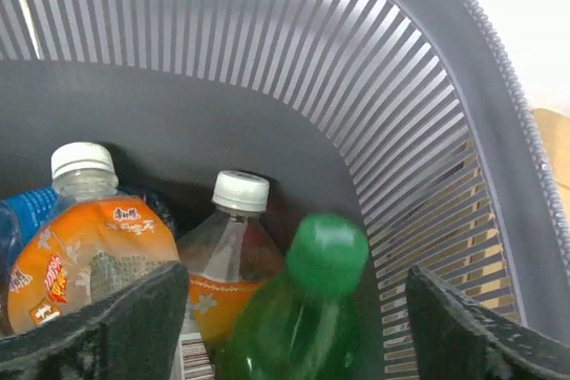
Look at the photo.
Suppose the image is mirrored across its vertical midline. Is the blue label at (29, 205) then left or right of centre?
=> Right
A person stands across from the camera looking straight at it. To that person, is the blue label at (29, 205) on the right or left side of the green plastic bottle at (287, 355)?
=> Right
